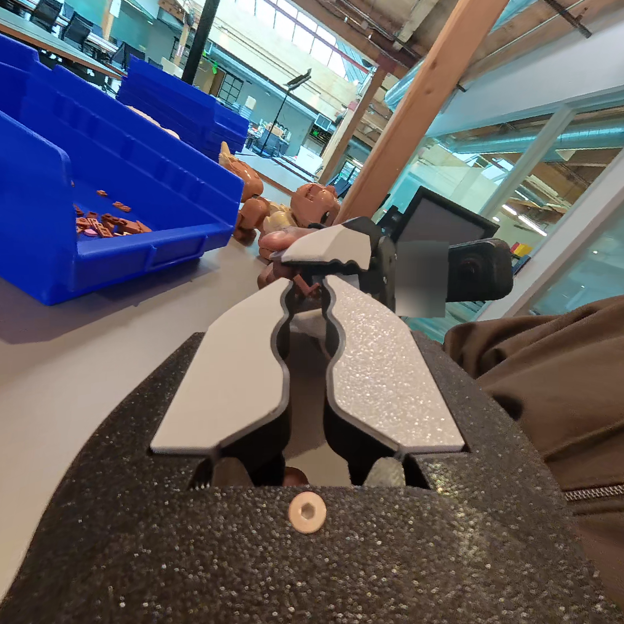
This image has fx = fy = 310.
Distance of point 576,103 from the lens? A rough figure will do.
94 inches
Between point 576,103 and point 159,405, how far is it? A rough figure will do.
140 inches
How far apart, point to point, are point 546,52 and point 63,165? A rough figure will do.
183 inches
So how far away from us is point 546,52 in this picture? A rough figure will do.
121 inches
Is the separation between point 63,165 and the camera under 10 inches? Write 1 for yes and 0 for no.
1
